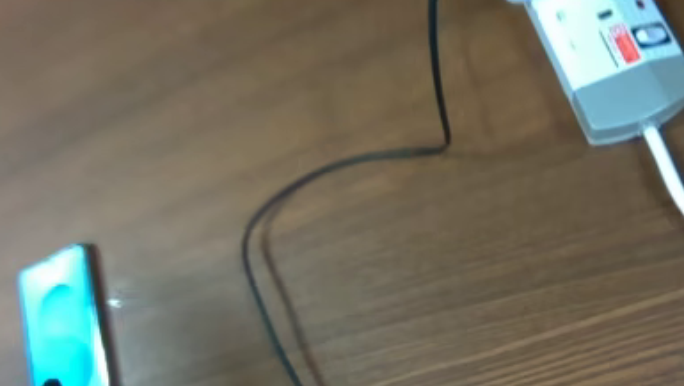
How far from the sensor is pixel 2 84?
575 mm

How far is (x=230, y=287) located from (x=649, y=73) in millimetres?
301

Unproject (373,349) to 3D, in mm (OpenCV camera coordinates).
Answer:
(20, 98, 360)

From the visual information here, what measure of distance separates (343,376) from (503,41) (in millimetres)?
248

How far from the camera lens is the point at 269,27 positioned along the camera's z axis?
0.476 meters

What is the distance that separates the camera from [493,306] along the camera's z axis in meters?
0.343

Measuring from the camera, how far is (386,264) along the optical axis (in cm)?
37.5

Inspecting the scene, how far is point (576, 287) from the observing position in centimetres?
33.0

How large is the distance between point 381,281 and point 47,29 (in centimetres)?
43.9

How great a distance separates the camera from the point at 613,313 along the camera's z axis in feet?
1.045

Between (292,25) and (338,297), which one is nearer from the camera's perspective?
(338,297)

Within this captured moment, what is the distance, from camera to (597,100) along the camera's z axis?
0.335m

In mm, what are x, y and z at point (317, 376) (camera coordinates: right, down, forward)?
(-16, 117, 367)

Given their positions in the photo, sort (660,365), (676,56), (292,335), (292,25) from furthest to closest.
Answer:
(292,25) > (292,335) > (676,56) > (660,365)

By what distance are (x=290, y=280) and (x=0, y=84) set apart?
1.287 feet

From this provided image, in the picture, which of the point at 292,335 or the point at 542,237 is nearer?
the point at 542,237

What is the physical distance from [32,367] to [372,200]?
0.295 meters

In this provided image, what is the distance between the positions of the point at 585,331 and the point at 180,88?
1.186 ft

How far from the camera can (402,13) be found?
43.4 centimetres

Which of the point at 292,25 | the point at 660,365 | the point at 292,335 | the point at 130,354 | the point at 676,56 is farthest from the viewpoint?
the point at 292,25

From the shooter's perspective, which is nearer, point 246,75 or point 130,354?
point 130,354

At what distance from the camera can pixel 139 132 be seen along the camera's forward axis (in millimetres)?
489

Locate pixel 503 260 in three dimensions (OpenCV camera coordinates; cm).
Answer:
(9.8, 4.1, 34.9)
